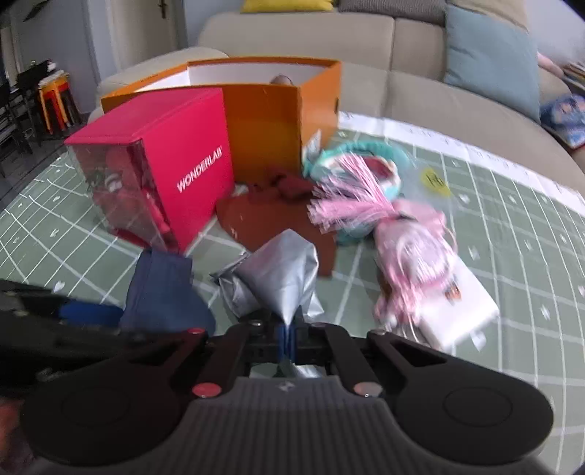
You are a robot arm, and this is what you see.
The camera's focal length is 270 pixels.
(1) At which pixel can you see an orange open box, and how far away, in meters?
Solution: (278, 121), 0.227 meters
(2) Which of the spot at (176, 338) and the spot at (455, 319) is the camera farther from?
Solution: The spot at (455, 319), it's more distant.
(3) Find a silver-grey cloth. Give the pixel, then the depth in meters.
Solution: (282, 278), 0.128 meters
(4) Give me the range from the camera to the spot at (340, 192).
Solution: It's about 0.216 meters away.
